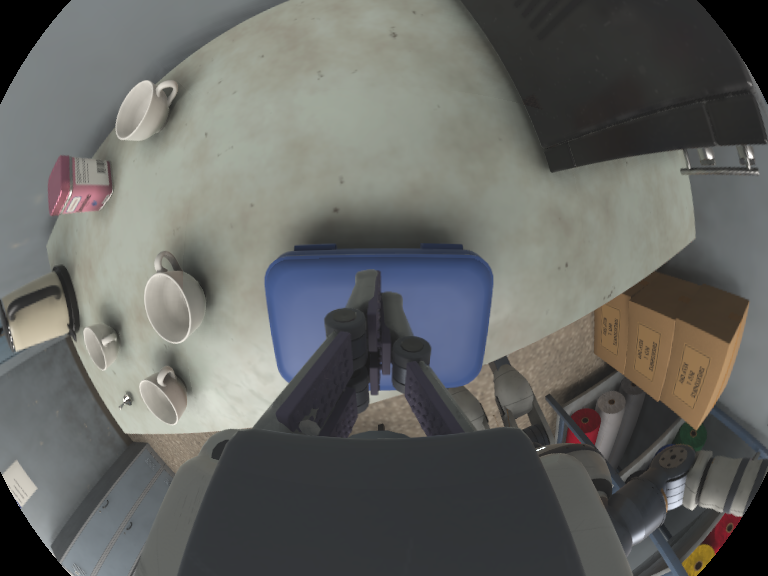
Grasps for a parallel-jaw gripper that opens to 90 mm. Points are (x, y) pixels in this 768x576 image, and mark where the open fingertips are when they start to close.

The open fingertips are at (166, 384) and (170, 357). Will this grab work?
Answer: Yes

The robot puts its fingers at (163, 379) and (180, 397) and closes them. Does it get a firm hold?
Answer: No

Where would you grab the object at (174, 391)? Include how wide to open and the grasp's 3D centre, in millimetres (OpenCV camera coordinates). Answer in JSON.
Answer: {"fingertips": [[152, 364], [190, 396]], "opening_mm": 86, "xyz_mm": [-332, 144, 283]}

